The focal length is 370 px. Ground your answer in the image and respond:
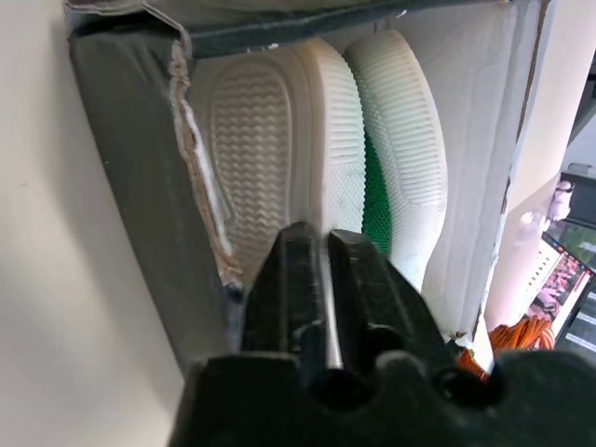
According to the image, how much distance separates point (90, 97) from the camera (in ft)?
0.290

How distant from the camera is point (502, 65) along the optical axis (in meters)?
0.154

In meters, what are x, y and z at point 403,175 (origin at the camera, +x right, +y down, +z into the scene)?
(0.038, -0.016, 0.125)

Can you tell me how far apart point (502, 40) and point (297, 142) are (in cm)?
11.1

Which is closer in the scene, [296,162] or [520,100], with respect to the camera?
[296,162]

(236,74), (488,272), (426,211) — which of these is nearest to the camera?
(236,74)

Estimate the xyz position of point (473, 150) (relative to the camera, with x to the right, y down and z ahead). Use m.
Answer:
(0.086, -0.035, 0.174)

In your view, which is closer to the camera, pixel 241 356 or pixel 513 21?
pixel 241 356

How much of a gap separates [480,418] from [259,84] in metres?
0.084

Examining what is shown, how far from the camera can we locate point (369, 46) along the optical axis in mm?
119

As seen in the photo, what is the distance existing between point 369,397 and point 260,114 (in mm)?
72

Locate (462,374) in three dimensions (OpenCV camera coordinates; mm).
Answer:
(28, 25, 60)

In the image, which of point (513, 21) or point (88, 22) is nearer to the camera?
point (88, 22)

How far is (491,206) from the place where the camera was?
0.184 m

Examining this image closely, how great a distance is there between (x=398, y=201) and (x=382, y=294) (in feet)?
0.203

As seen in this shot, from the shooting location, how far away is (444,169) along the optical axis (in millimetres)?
131

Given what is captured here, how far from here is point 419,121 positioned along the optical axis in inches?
4.82

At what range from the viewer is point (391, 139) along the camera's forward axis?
4.78 inches

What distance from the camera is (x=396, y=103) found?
0.391 ft

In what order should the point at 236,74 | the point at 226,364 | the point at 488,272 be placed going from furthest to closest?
the point at 488,272, the point at 236,74, the point at 226,364

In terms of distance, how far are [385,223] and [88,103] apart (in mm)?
99

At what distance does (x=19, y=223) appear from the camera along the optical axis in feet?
0.280
